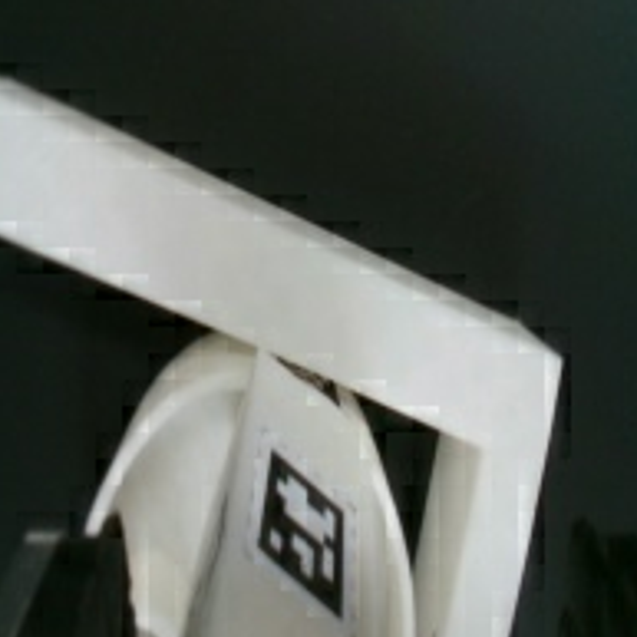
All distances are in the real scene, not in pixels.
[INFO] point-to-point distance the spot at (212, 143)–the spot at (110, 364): 0.05 meters
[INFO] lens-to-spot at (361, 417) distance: 0.16 meters
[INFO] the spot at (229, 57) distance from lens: 0.16 meters
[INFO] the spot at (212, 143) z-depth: 0.16 meters
